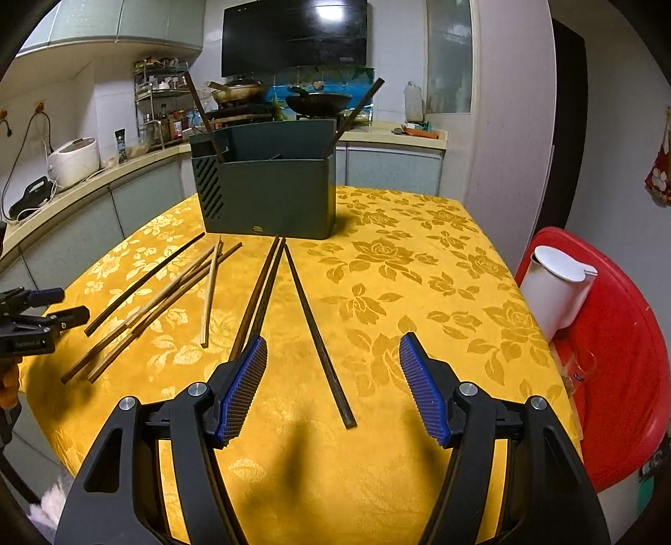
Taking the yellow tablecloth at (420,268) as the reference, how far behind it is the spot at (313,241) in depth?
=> 55 mm.
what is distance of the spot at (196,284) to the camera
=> 271 mm.
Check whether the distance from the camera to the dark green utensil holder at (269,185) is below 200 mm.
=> No.
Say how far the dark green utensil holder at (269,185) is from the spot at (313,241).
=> 100 mm.
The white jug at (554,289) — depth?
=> 353 mm.
